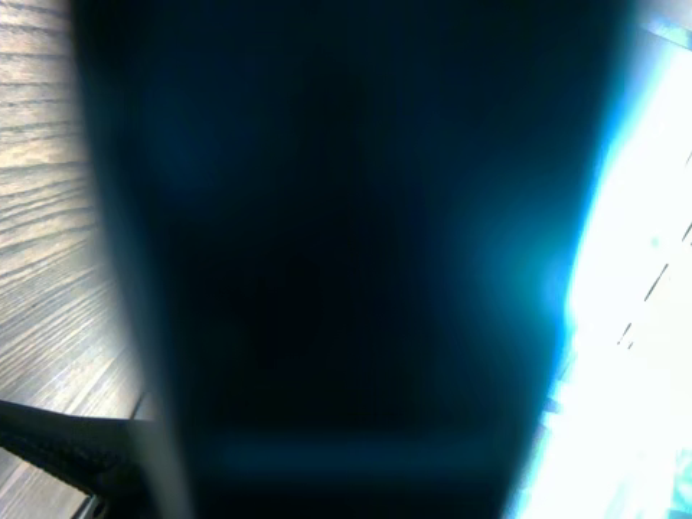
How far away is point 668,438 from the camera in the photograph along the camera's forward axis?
1.127 meters

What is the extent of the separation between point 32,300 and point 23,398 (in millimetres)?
57

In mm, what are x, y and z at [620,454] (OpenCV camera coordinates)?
(690, 491, 1158)

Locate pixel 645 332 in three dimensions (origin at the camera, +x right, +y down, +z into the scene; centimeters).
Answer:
(67.8, 16.5, 104.7)

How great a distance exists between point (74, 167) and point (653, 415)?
4.338ft

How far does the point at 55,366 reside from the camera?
9.37 inches

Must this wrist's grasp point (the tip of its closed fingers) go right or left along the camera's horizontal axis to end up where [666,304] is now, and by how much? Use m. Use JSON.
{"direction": "right", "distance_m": 0.709}

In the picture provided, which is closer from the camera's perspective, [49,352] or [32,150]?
[32,150]

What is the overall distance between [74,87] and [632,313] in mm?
1153

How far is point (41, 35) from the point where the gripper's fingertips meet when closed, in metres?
0.152

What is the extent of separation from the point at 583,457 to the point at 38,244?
4.333 ft

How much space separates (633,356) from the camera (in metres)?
1.069

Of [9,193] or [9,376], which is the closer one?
[9,193]

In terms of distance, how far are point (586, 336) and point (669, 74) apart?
0.565 meters

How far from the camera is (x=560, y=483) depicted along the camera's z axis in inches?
47.14

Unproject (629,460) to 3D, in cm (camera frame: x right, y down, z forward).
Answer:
(71.3, 50.6, 116.0)

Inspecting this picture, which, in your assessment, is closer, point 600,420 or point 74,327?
point 74,327

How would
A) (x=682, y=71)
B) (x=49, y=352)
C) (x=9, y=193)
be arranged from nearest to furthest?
(x=9, y=193), (x=49, y=352), (x=682, y=71)

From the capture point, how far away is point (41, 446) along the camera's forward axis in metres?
0.174

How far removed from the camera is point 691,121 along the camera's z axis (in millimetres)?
895

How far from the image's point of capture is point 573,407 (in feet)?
3.697

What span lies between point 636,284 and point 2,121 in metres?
1.148

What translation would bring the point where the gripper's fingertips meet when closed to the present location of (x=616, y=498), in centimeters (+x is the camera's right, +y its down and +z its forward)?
(70.6, 58.9, 110.6)

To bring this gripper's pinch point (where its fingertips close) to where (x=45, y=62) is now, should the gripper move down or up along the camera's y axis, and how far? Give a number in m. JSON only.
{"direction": "up", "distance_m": 0.099}

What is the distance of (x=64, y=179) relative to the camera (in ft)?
0.619

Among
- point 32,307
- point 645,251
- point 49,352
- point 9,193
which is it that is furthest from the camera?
point 645,251

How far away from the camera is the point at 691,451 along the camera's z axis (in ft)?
3.699
